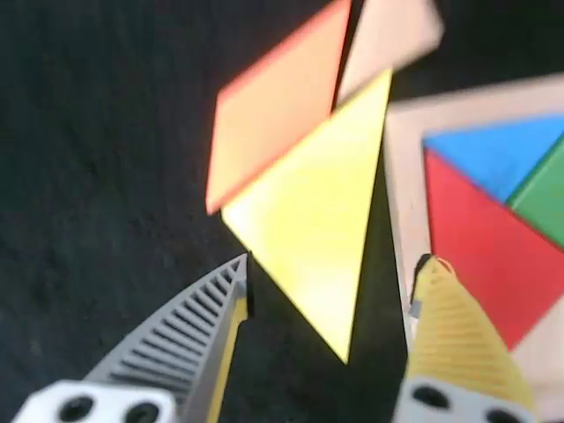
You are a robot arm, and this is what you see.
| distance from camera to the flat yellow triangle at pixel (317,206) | 0.132m |
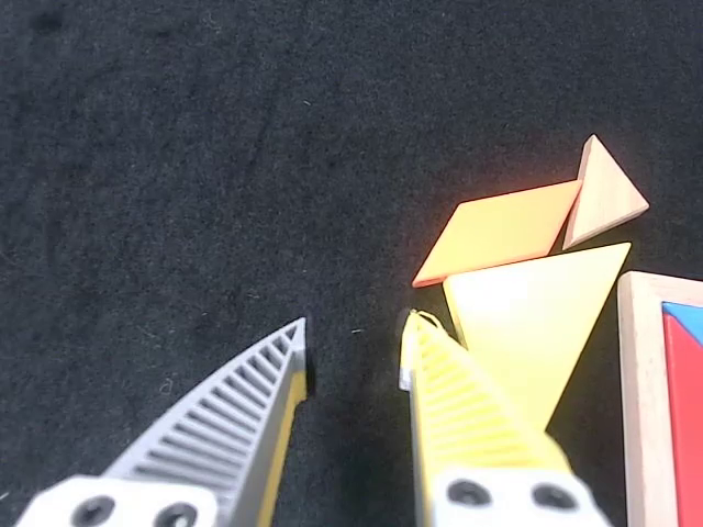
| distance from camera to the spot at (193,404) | 0.096m |
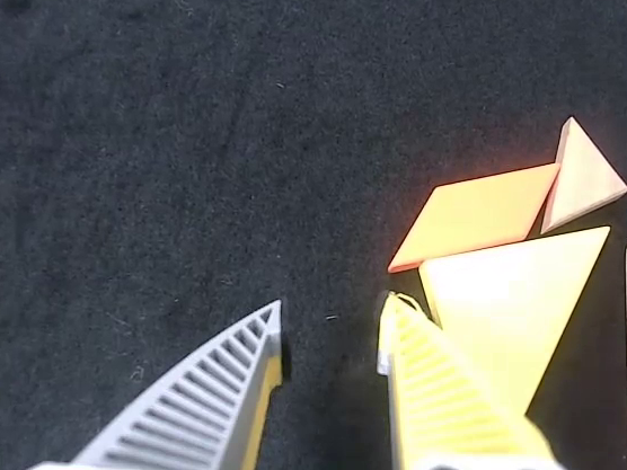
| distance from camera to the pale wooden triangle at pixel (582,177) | 0.185m |
